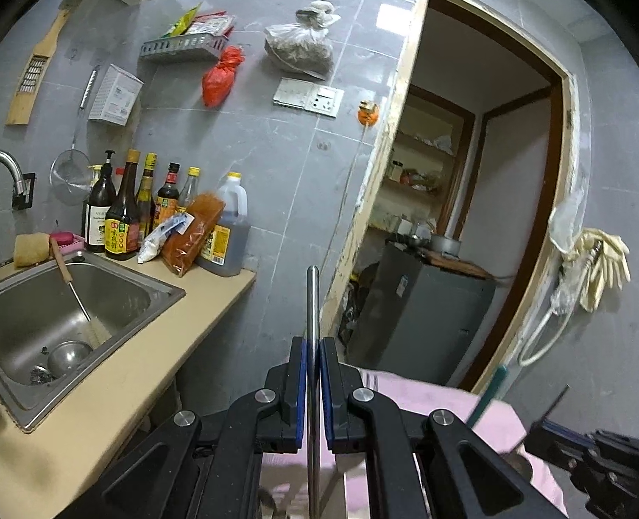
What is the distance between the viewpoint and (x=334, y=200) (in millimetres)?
660

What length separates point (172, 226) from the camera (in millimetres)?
545

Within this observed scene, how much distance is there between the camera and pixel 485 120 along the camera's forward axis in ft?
4.957

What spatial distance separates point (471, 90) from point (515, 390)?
2.093 metres

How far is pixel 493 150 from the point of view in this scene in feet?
4.590

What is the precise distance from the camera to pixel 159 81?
0.569 metres

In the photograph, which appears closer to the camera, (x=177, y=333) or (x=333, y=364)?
(x=333, y=364)

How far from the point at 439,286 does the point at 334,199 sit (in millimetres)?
700

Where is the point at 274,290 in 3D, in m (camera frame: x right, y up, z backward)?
(-0.126, -0.085, -0.717)

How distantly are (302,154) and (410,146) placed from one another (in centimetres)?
159.3

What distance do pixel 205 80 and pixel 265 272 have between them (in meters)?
0.557

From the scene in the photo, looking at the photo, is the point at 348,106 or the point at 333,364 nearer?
the point at 333,364

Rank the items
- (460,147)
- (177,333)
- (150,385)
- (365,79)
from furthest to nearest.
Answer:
1. (460,147)
2. (365,79)
3. (177,333)
4. (150,385)

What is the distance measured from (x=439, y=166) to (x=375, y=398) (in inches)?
87.61

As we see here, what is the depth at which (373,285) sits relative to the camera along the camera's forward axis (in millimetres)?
1565

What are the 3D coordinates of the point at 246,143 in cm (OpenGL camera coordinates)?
(-19.1, 30.9, -62.5)

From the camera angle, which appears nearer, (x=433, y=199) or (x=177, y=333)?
(x=177, y=333)

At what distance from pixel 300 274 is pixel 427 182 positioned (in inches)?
64.25

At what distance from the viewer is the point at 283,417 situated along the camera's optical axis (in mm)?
70

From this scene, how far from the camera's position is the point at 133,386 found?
8.73 inches

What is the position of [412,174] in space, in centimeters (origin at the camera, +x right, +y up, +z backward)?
(72.9, 67.5, -189.1)

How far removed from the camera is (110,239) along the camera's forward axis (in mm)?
471

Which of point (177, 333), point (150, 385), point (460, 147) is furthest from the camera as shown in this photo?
point (460, 147)
